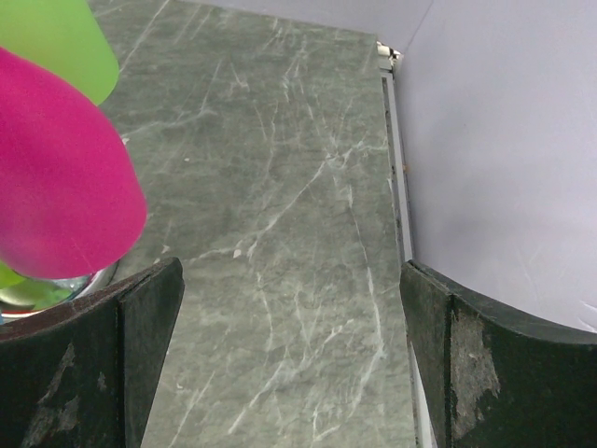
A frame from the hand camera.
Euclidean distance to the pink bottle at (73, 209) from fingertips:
0.110 meters
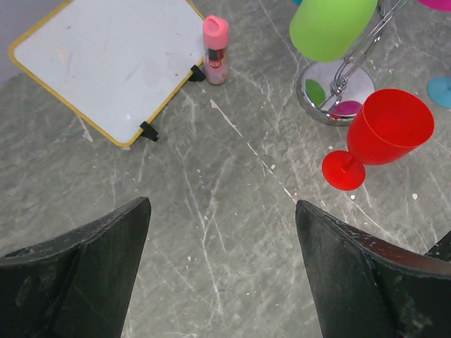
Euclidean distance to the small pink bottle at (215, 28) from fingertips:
0.362 meters
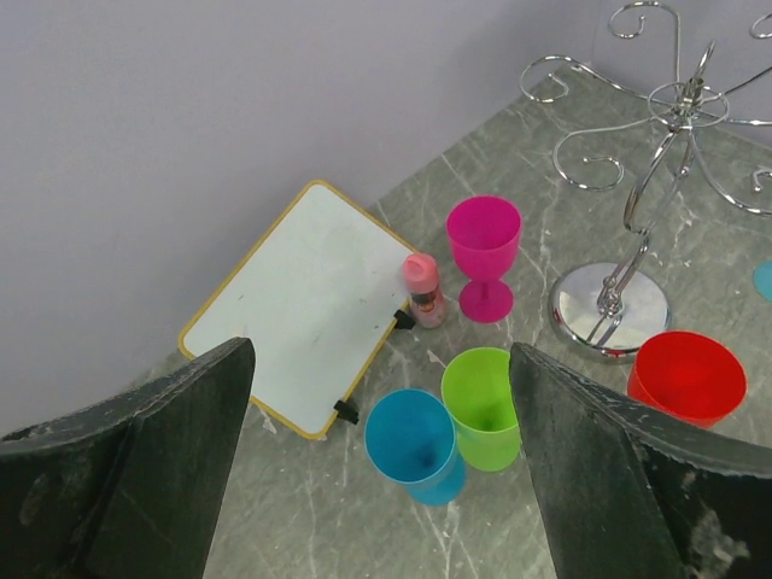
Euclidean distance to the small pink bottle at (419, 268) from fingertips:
0.413 meters
